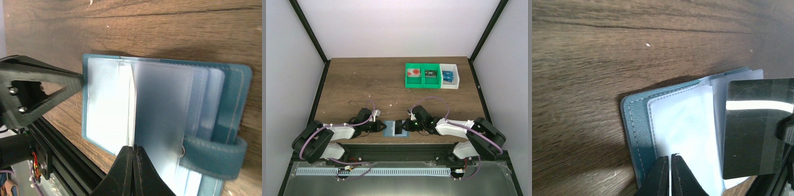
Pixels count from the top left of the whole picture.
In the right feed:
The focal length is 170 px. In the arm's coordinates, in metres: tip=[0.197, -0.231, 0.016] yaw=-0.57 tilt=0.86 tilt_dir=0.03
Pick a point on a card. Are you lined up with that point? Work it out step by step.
Card: pixel (753, 129)
Spot straight below the gripper: (666, 164)
Error right in the picture ≈ 0.075 m
Error up in the picture ≈ 0.015 m
Picture right, in the arm's axes = (cos(yaw), sin(yaw)) = (cos(-0.57), sin(-0.57)) = (0.842, -0.540)
Picture up, in the arm's axes = (-sin(yaw), cos(yaw)) = (0.540, 0.842)
Move = error right * picture right + error up * picture up = 0.075 * (0.842, -0.540) + 0.015 * (0.540, 0.842) = (0.071, -0.028) m
Target = tip + move = (0.197, -0.231) + (0.071, -0.028) = (0.268, -0.259) m
Distance to move = sqrt(0.071^2 + (-0.028)^2) = 0.076 m
Lined up (within 0.02 m)? 0.076 >= 0.02, so no
